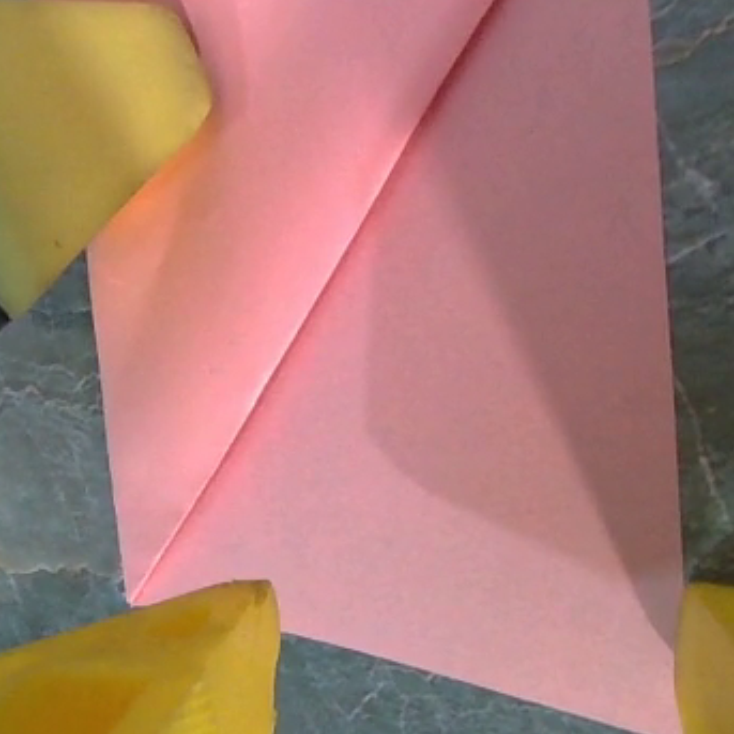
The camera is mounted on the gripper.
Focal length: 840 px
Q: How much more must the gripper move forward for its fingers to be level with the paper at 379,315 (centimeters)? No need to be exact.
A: 3 centimeters.
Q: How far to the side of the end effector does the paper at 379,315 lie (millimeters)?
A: Left: 13 millimeters.
